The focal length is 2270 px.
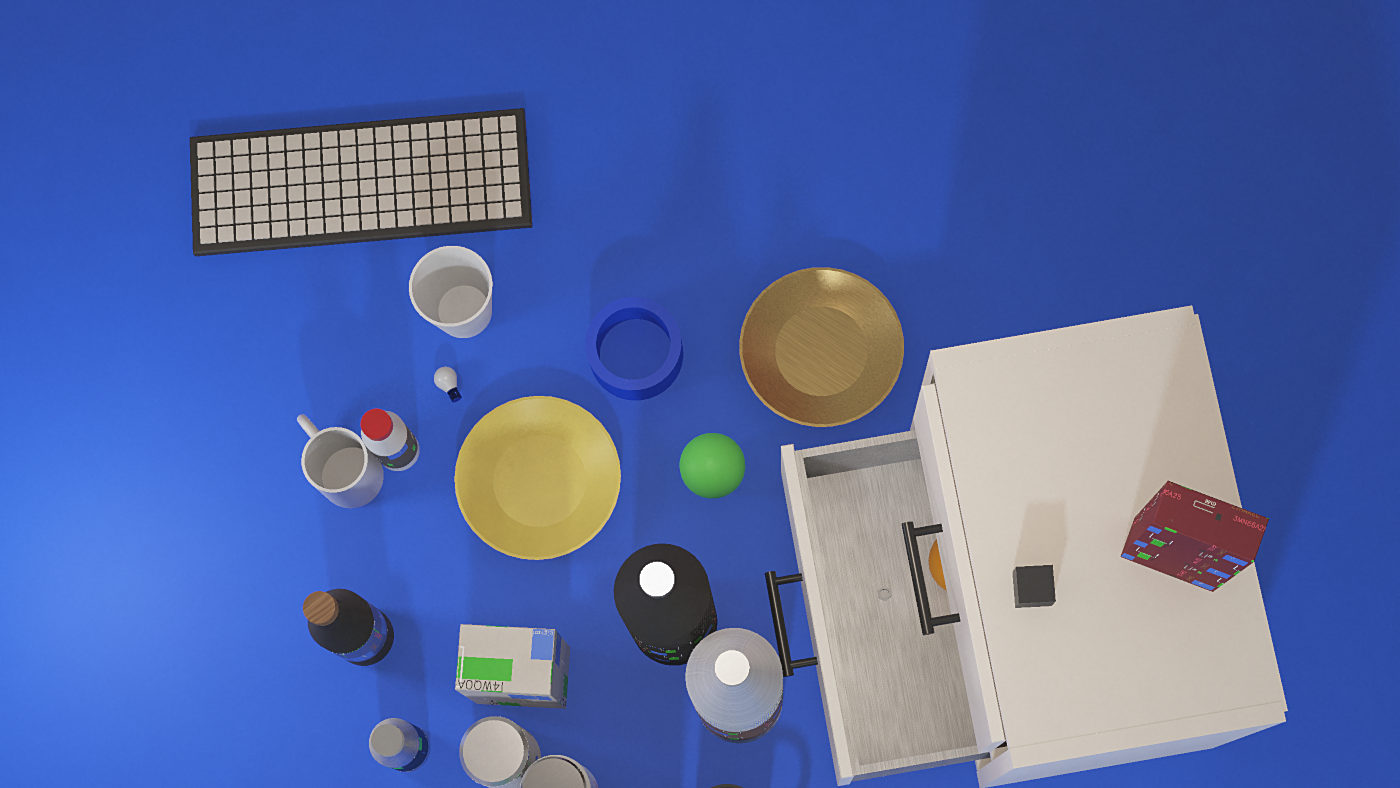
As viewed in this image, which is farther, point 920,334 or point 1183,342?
point 920,334

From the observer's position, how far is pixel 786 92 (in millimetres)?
2412

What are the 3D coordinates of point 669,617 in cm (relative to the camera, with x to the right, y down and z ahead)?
(-2.7, 20.0, 203.1)

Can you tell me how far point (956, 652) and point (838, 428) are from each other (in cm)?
26.0

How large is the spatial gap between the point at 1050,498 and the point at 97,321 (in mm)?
1041

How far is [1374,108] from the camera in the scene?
2.384 metres

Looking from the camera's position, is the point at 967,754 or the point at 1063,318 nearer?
the point at 967,754

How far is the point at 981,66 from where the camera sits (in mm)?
2410

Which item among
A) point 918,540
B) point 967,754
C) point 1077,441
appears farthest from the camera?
point 918,540

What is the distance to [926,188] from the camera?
7.817 ft

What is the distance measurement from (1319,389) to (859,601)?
522 mm

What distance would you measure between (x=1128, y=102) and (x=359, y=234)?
2.698ft

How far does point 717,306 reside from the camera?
7.752ft

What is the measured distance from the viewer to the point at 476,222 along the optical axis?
237.8cm

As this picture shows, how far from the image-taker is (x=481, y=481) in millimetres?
2322

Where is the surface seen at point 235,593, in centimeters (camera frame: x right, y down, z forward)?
(-47.4, 20.4, 231.5)

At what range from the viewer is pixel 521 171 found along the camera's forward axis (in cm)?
238.8

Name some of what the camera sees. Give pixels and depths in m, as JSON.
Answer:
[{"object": "bottle", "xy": [389, 439], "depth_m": 2.229}, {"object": "ball", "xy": [712, 465], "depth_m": 2.258}]
